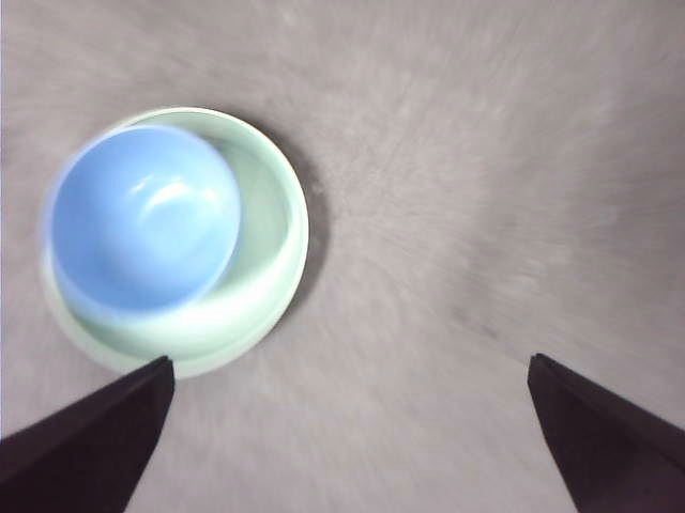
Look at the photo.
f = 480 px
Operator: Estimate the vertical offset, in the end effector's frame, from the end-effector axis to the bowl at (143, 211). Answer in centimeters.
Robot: down: 2.9 centimeters
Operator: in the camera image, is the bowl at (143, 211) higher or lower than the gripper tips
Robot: higher
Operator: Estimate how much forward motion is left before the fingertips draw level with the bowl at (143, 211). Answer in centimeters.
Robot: 24.9 centimeters
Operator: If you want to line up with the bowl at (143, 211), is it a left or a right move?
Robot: left
